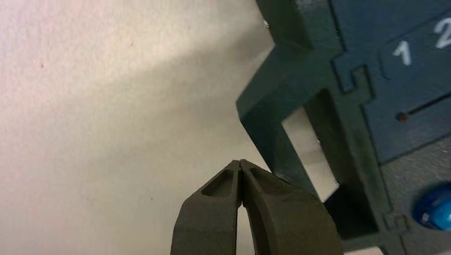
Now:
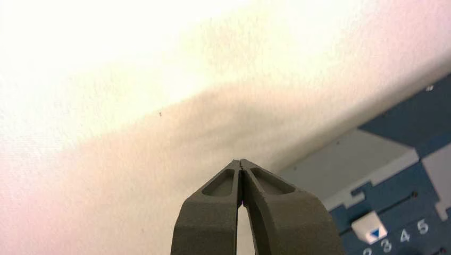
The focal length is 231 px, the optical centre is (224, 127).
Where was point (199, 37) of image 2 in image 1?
out of view
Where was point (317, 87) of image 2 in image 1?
out of view
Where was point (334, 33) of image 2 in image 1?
out of view
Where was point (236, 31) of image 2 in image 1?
out of view
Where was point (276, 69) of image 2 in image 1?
out of view
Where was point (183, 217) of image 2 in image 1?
on the gripper
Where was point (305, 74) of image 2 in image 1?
out of view
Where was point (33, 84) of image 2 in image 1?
out of view
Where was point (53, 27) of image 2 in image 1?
out of view
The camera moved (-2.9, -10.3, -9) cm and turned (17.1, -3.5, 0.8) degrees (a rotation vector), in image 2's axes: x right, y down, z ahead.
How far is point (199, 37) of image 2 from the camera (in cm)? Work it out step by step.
Same point in image 1: out of view, so can't triangulate
Estimated depth ≈ 23.0 cm
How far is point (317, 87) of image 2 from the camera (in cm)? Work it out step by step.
Same point in image 1: out of view, so can't triangulate
Estimated depth ≈ 24.0 cm
